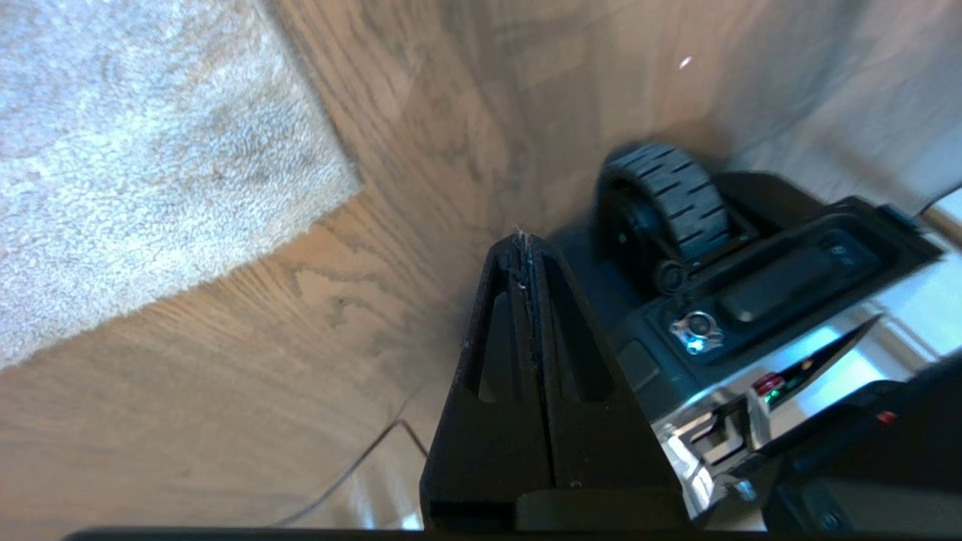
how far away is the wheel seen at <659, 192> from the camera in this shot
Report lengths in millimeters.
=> 432 mm
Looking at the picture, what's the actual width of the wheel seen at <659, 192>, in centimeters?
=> 11.7 cm
